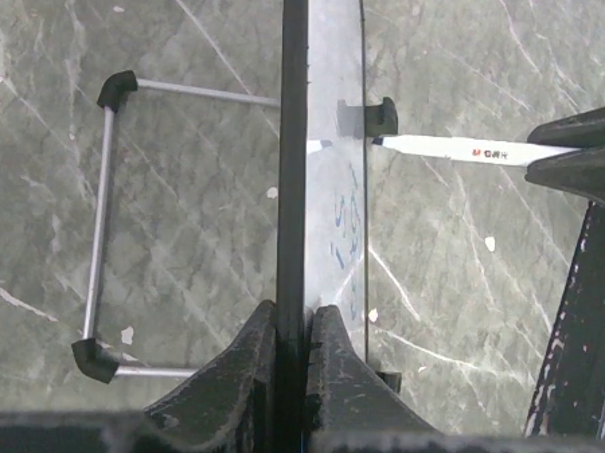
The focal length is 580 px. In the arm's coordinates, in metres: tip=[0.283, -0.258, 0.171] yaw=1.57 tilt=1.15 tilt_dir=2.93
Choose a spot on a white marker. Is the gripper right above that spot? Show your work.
White marker: at (469, 149)
Going straight down, the gripper lands at: (178, 342)
Error right in the picture ~ 0.094 m
Error up in the picture ~ 0.077 m
Picture right, in the arm's axes = (cos(yaw), sin(yaw)) = (cos(1.57), sin(1.57)) = (0.001, 1.000)
Picture up, in the arm's axes = (-sin(yaw), cos(yaw)) = (-1.000, 0.001)
Move = error right * picture right + error up * picture up = 0.094 * (0.001, 1.000) + 0.077 * (-1.000, 0.001) = (-0.077, 0.094) m
New position = tip + move = (0.283, -0.258) + (-0.077, 0.094) = (0.206, -0.164) m
Distance to move = sqrt((-0.077)**2 + 0.094**2) = 0.122 m
Lined up (within 0.02 m)? 0.122 >= 0.02, so no
